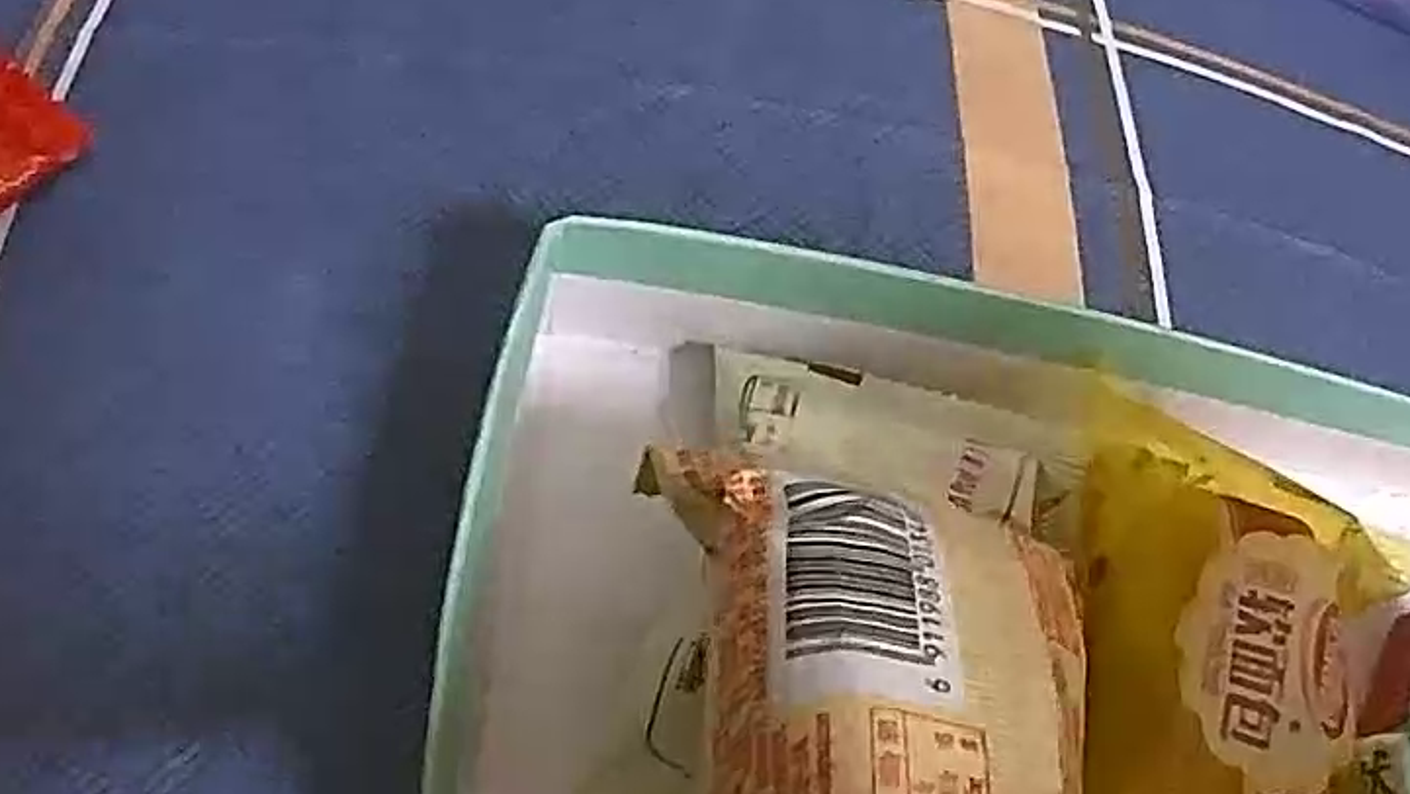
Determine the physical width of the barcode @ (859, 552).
about 1.9cm
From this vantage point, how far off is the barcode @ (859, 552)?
about 14.7cm
